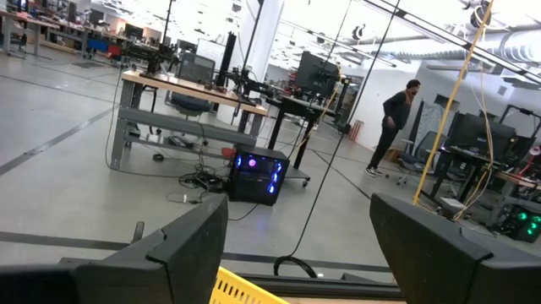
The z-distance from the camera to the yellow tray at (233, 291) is 31.2 centimeters.
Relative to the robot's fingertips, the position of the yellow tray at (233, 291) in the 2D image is lower.
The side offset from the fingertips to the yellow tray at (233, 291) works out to 5.5 centimeters to the left.
